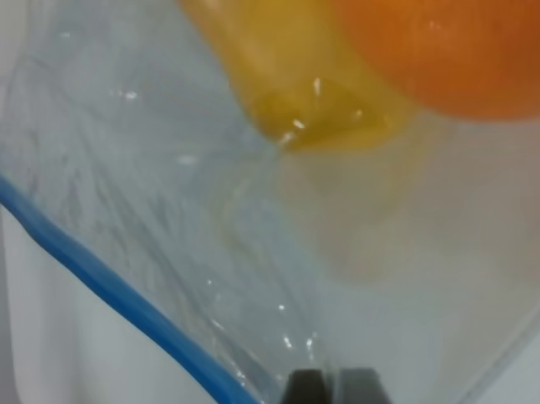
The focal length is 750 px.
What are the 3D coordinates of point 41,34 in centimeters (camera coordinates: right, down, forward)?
(-17.0, -12.5, 57.8)

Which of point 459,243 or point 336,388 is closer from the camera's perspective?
point 336,388

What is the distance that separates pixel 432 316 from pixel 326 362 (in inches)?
2.40

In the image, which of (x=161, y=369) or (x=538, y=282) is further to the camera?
(x=161, y=369)

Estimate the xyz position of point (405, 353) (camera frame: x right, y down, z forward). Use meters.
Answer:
(0.049, 0.055, 0.269)

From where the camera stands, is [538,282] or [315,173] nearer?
[538,282]

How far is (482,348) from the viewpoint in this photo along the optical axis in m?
0.241

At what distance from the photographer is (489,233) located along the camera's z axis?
0.775ft

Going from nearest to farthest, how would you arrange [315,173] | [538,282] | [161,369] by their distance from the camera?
[538,282]
[315,173]
[161,369]

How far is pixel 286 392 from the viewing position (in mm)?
106

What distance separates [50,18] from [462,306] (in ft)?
1.378

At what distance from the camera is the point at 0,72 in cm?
69.8

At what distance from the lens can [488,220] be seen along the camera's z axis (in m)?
0.236

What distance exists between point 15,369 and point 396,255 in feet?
1.903

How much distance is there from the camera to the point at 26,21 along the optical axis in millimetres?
614

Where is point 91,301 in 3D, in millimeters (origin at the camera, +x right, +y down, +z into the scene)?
(-129, 72, 551)

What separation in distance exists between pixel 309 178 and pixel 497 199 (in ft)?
0.310

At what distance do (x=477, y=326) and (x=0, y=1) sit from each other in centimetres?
56.8

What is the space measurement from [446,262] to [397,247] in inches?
0.90

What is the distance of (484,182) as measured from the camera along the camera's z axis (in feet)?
0.772

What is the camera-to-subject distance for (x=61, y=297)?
0.608 metres

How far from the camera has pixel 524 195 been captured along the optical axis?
22.4 centimetres

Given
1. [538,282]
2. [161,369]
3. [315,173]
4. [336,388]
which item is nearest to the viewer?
[336,388]
